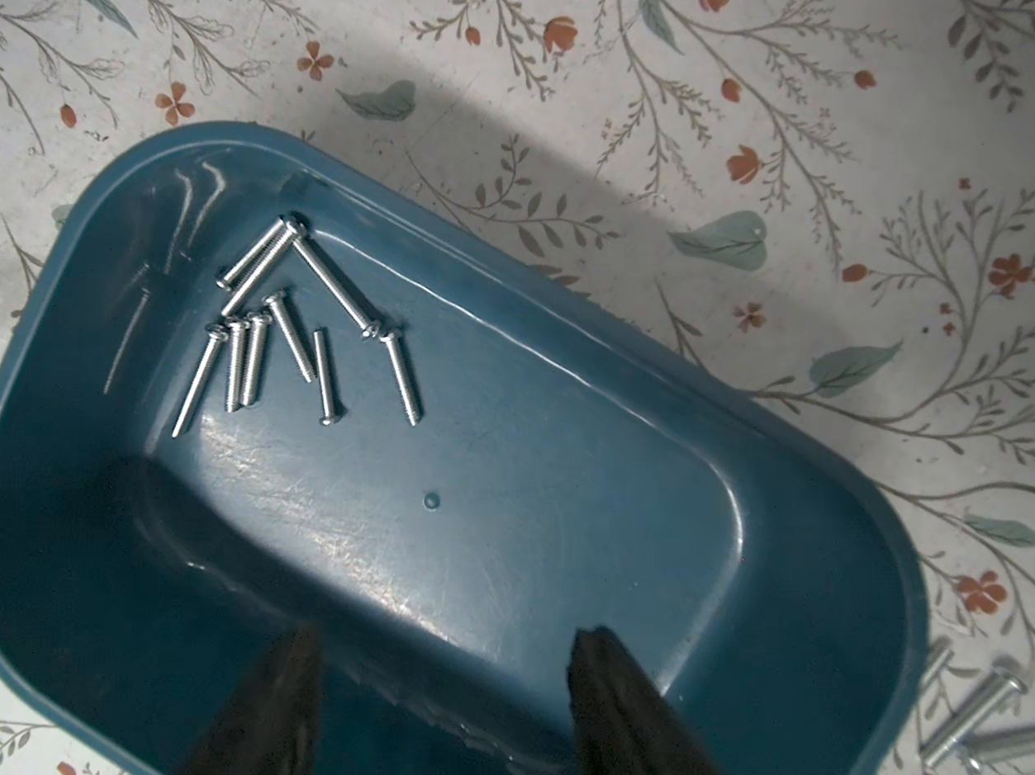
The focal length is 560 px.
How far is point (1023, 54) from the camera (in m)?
0.19
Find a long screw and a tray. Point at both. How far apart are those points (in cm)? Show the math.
Long screw: pixel (279, 296), depth ~ 20.1 cm
Tray: pixel (593, 489), depth ~ 20.5 cm
Difference across the image ~ 13.2 cm
Depth difference = 20.5 - 20.1 = 0.4 cm
Straight-line distance = sqrt(difference across the image**2 + depth difference**2) = sqrt(13.2**2 + 0.4**2) = 13.2 cm
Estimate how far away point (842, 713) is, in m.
0.15
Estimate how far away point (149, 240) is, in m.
0.17
